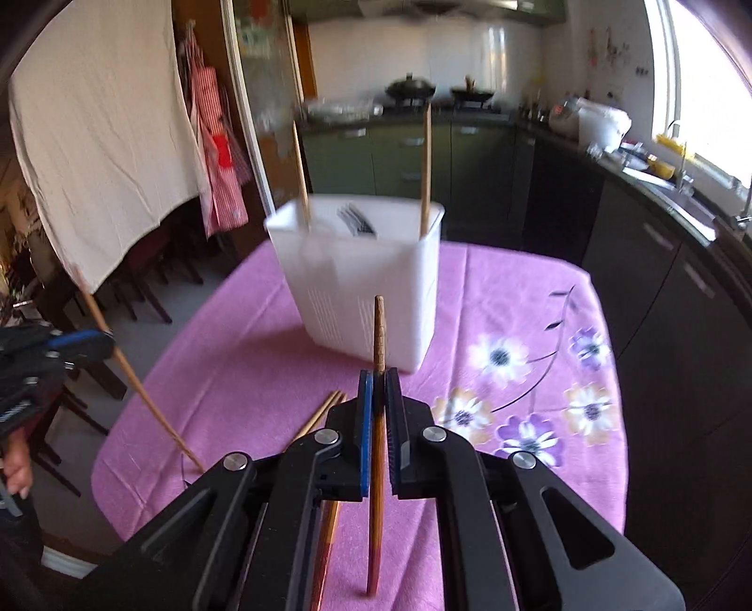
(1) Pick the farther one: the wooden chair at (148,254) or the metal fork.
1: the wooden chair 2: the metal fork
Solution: 1
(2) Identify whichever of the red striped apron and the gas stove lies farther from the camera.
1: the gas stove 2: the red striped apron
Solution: 1
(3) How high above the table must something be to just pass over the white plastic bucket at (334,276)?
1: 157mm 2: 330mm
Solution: 1
